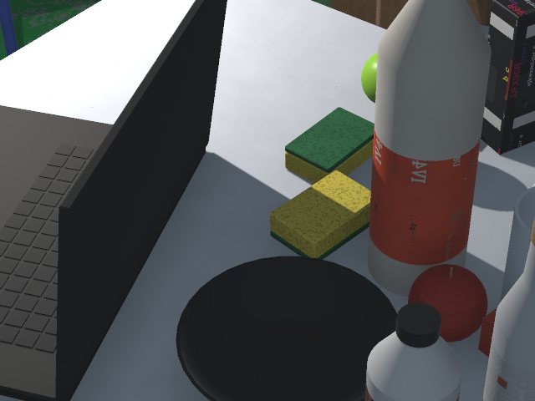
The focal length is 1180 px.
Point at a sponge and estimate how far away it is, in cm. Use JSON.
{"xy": [331, 146], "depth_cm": 116.2}
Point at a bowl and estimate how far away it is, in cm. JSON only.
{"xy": [283, 332], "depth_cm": 100.8}
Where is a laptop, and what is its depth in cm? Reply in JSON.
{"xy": [95, 209], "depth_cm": 86.1}
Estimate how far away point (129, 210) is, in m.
0.964
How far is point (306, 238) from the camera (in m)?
1.063
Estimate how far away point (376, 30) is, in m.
1.372
